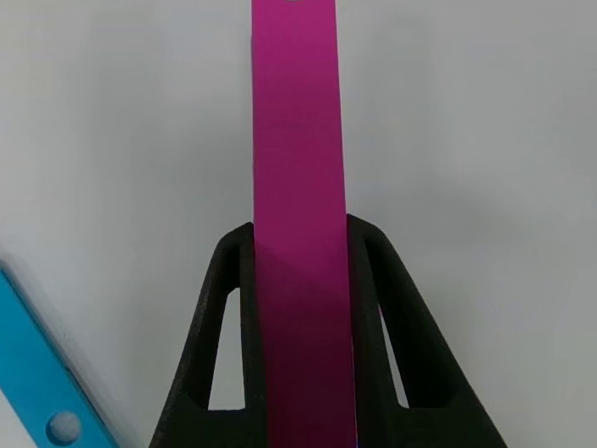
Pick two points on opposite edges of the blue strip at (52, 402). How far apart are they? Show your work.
True size ≈ 1.9 cm
Edges: (22, 422), (79, 386)
Apparent size = √((79 - 22)² + (422 - 386)²) = 67 px
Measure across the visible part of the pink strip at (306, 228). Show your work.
True size ≈ 2.1 cm
Edges: (255, 231), (346, 227)
Apparent size = √((346 - 255)² + (231 - 227)²) = 91 px
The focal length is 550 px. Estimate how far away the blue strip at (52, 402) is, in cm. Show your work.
Depth = focal length · true size / apparent size = 550 · 1.9 / 67 = 15.6 cm
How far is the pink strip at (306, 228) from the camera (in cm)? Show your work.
Depth = focal length · true size / apparent size = 550 · 2.1 / 91 = 12.7 cm
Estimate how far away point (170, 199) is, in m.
0.181
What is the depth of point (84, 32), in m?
0.190
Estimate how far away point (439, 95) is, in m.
0.196
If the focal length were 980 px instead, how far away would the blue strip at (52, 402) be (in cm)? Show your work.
Depth = focal length · true size / apparent size = 980 · 1.9 / 67 = 27.8 cm
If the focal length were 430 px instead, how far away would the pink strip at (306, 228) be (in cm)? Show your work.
Depth = focal length · true size / apparent size = 430 · 2.1 / 91 = 9.9 cm
